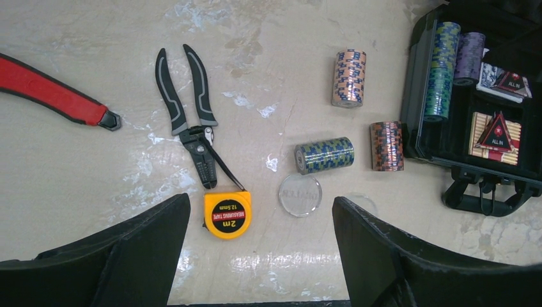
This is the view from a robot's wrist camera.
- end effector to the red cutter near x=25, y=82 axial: 164 mm
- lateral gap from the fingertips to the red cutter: Left 252 mm
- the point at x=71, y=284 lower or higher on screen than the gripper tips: Lower
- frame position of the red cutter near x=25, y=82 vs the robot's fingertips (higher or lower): Higher
